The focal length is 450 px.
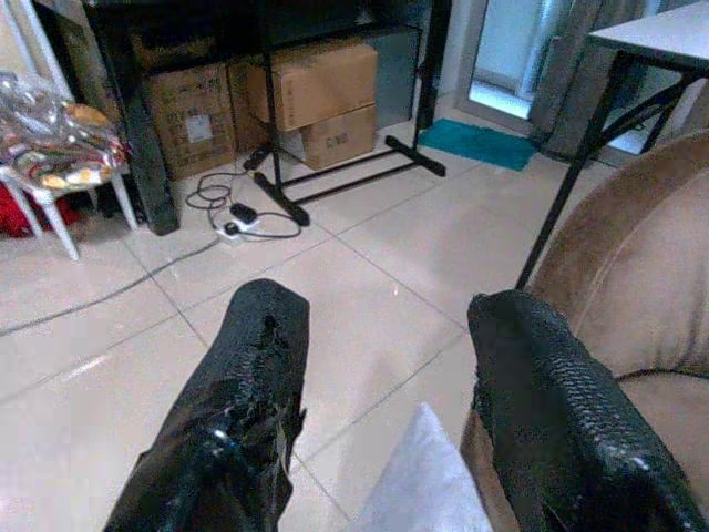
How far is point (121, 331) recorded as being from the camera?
1147 mm

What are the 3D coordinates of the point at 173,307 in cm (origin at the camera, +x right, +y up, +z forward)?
(-49.2, -12.0, 121.0)

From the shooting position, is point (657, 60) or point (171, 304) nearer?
point (657, 60)

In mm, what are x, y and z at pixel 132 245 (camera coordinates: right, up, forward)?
(-699, 54, 1402)

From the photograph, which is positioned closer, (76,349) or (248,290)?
(248,290)

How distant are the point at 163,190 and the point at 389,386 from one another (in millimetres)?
907

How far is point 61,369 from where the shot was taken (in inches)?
41.71

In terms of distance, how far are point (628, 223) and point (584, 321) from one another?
13.1cm

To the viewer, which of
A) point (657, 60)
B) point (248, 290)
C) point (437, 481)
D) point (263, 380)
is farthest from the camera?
point (657, 60)

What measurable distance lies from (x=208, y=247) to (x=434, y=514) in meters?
1.087

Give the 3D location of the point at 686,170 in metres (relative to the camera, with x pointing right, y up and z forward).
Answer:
(0.408, 0.115, 0.556)

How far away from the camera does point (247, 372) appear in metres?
0.065

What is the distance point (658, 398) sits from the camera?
2.014 feet

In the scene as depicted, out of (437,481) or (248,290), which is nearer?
(248,290)

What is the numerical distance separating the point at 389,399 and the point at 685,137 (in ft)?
2.387

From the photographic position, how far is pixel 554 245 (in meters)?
0.585

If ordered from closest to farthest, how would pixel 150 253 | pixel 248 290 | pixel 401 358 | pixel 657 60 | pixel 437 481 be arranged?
pixel 248 290 < pixel 437 481 < pixel 657 60 < pixel 401 358 < pixel 150 253

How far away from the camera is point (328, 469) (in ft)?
2.967

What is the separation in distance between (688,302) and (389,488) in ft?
1.487

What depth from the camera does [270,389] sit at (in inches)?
2.56

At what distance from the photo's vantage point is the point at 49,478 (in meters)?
0.880

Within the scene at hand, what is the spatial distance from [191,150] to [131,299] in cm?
66.6

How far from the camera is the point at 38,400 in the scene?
100.0cm
